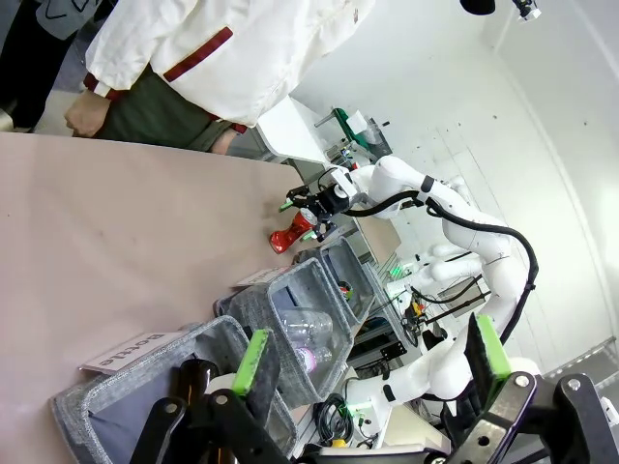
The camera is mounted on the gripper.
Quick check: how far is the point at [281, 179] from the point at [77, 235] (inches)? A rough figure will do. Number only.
30
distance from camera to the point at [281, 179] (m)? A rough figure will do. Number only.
1.09
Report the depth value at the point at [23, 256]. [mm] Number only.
310
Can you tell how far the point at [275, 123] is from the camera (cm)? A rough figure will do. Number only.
134
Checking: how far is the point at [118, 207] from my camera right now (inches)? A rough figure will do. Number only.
19
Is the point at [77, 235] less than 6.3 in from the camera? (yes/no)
No.
